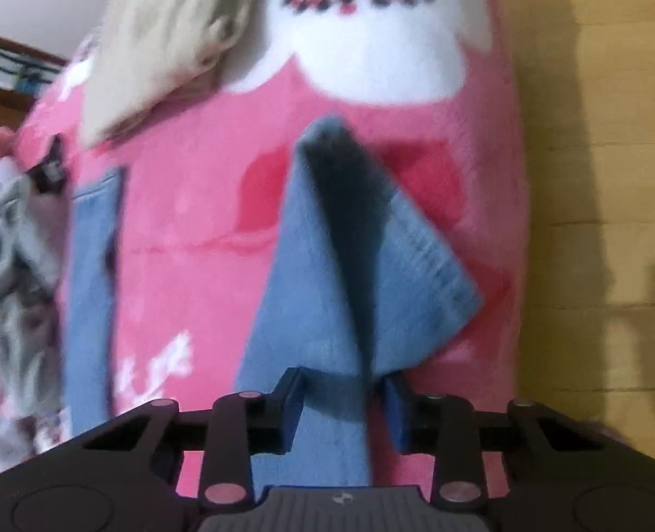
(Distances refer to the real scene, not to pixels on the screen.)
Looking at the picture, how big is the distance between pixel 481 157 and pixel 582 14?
2.166ft

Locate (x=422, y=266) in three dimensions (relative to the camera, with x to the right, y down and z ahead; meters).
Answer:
(0.034, 0.000, 0.140)

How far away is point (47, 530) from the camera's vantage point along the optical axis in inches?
1.53

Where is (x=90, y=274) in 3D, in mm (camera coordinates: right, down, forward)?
(-228, 6, 336)

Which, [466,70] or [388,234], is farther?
[466,70]

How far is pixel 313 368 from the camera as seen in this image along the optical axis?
146 mm

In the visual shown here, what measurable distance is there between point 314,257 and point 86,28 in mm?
1641

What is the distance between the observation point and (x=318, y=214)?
14.9cm

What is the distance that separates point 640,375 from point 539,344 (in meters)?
0.176

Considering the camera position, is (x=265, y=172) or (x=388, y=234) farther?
(x=265, y=172)

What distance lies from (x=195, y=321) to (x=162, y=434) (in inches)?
6.51

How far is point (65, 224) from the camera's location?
41.2cm

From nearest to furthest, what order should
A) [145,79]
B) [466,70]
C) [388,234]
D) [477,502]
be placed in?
[477,502] → [388,234] → [466,70] → [145,79]

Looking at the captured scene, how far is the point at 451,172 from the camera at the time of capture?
0.572 ft

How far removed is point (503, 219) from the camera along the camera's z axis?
0.204 meters

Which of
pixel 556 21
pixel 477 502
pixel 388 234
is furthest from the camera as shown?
pixel 556 21

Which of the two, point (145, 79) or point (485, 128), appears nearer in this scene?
point (485, 128)

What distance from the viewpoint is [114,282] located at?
307mm

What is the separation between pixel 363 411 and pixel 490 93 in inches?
7.50

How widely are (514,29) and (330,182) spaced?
694 millimetres

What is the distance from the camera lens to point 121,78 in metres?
0.266

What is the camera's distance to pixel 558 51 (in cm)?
54.9

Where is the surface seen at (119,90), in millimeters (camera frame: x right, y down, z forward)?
(-167, -141, 267)
